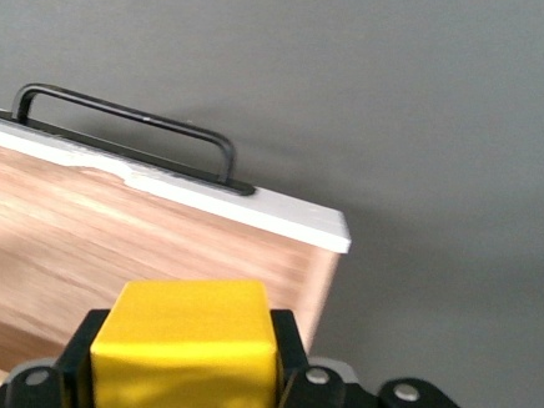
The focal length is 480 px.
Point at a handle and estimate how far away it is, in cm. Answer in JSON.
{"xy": [21, 109], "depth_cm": 34.3}
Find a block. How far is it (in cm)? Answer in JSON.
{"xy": [185, 349], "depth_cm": 12.4}
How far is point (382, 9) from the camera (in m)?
0.421
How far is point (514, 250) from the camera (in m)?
0.438
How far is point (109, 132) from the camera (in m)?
0.486
